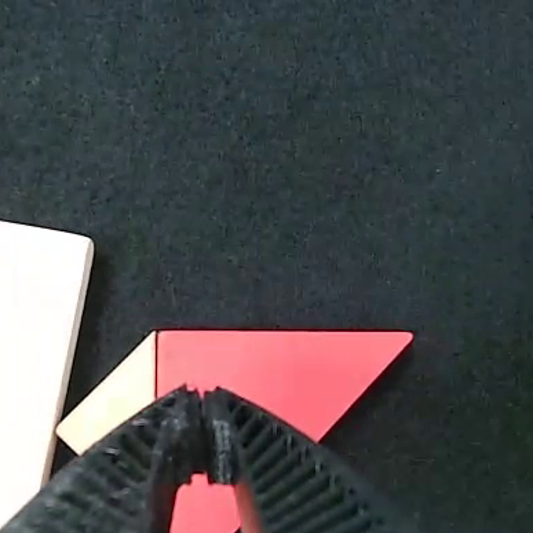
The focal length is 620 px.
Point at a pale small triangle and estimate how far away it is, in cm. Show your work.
Position in the image: (127, 389)
Endpoints: (71, 446), (155, 363)
Span in pixels = sqrt((155 - 71)**2 + (446 - 363)**2) = 118 px
Real span ~ 3.0 cm
Depth = focal length * real span / span in pixels = 620 * 3.0 / 118 = 15.8 cm
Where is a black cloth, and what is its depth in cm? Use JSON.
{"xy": [467, 172], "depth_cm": 18.3}
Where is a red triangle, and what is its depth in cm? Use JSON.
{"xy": [305, 375], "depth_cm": 16.6}
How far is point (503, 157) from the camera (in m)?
0.184
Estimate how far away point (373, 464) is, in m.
0.168
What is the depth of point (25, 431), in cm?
15.9
